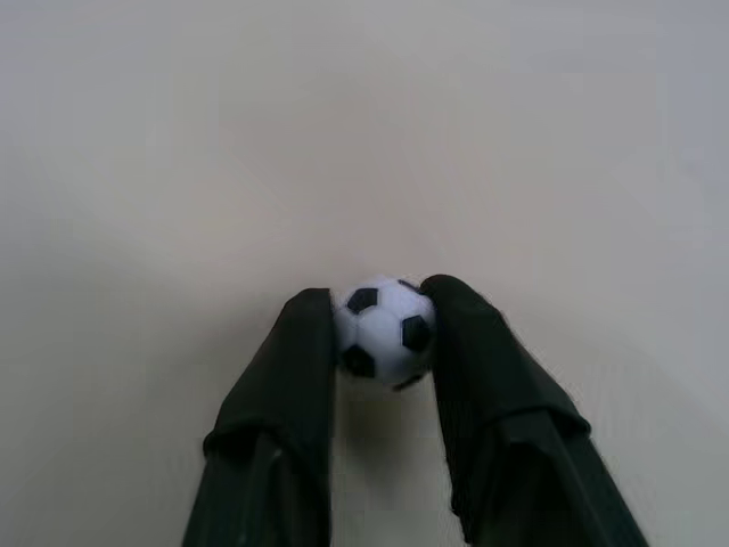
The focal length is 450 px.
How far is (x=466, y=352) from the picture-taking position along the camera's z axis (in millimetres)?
72

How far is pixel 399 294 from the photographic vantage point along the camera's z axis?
0.282ft

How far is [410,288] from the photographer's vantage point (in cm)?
8.9

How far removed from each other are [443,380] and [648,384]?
0.184 ft

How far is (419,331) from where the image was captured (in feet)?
0.271

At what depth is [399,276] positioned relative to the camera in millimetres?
112

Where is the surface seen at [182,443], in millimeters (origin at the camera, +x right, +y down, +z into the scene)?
(-33, 32, 84)

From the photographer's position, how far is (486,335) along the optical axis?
73 millimetres

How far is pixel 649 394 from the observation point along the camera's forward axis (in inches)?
3.98

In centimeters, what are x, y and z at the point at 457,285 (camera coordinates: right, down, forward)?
(1.9, 0.2, 8.8)

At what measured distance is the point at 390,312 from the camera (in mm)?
83

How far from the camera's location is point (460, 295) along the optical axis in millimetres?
84

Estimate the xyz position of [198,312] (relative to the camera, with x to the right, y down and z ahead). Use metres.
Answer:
(-0.038, 0.010, 0.108)
